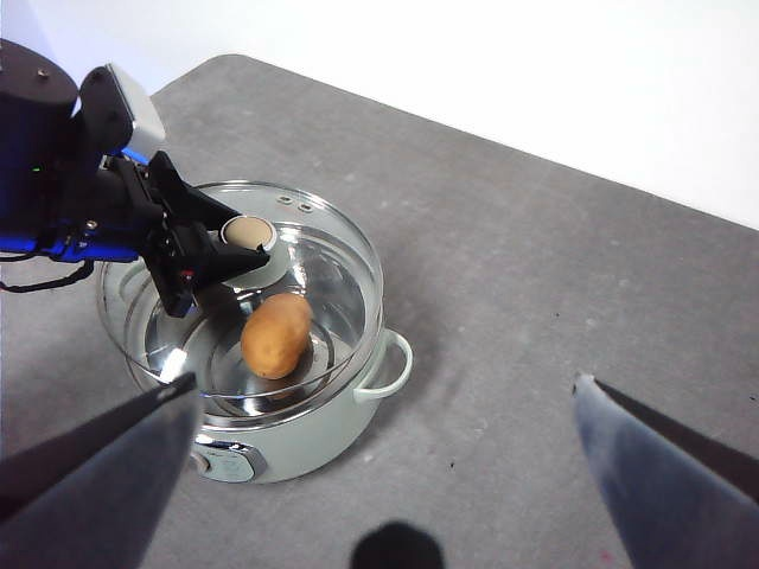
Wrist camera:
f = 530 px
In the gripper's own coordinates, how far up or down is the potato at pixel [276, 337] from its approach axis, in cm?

Down 16.7 centimetres

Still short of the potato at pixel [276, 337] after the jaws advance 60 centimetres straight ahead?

Nope

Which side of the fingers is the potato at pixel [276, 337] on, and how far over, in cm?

Left 10.9 centimetres

